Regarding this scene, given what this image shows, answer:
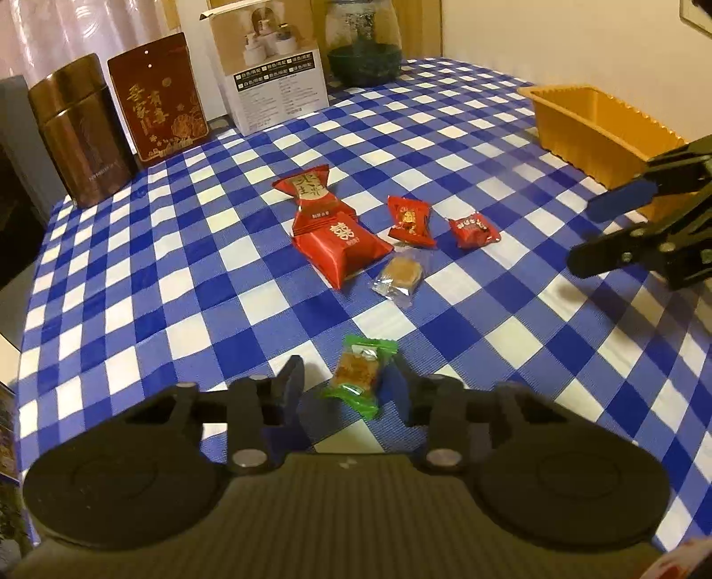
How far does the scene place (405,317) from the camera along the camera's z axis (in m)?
0.192

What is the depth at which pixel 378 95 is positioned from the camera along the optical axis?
44.7 cm

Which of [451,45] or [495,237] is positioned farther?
[451,45]

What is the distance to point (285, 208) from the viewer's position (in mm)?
277

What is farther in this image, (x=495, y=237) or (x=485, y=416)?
(x=495, y=237)

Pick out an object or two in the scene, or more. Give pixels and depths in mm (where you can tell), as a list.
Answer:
- green-wrapped snack (358, 375): 154 mm
- clear-wrapped brown cake (399, 276)

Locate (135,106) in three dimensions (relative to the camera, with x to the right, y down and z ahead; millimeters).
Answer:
(-270, -224, 319)

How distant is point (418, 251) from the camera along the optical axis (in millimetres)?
227

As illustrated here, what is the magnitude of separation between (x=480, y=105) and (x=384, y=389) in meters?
0.431

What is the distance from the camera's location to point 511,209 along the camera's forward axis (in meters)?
0.247

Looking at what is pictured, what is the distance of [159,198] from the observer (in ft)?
1.045

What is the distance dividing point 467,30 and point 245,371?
0.773m

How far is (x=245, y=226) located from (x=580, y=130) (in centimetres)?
33.2

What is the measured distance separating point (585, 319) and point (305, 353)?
17.9 centimetres

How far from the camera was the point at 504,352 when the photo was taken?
0.168m

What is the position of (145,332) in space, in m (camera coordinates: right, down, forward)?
(-0.139, 0.035, 0.199)

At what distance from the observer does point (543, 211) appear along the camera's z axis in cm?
24.2

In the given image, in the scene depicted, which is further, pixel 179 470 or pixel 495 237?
pixel 495 237
